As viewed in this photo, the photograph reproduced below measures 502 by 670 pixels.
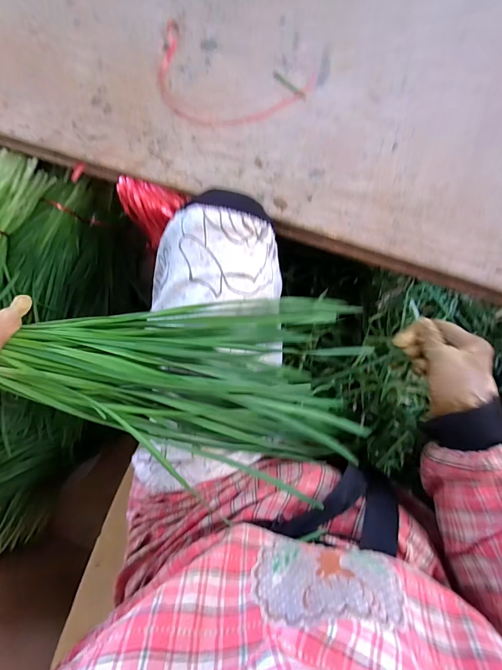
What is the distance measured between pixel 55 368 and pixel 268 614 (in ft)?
0.760

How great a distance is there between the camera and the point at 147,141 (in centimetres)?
44.2

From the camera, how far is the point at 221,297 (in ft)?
1.118

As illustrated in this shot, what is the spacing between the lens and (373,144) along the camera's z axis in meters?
0.414

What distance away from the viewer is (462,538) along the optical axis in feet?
1.012

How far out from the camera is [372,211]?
398mm

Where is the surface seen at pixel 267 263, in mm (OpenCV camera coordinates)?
(17, -74, 359)

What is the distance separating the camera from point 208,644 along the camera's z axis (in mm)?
210

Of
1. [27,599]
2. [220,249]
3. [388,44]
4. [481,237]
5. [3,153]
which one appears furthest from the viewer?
[27,599]

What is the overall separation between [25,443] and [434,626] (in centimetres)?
54.9

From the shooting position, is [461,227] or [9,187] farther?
[9,187]

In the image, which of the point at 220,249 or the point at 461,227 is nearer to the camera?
the point at 220,249

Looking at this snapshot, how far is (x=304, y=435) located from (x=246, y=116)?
38.5 centimetres

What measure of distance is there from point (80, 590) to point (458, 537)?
0.486 metres

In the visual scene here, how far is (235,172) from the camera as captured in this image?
42.2 centimetres

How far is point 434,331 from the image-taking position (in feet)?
1.126

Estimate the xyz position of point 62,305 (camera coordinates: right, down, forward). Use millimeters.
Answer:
(-317, -50, 586)

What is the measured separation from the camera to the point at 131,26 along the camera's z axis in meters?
0.476

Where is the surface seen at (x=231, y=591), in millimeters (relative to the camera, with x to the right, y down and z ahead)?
(-13, 176, 240)

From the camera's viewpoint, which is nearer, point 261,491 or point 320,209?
point 261,491

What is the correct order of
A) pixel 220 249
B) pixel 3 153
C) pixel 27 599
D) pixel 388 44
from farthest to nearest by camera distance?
1. pixel 27 599
2. pixel 3 153
3. pixel 388 44
4. pixel 220 249

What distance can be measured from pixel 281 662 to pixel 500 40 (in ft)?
2.042

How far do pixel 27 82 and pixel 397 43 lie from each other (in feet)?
1.595
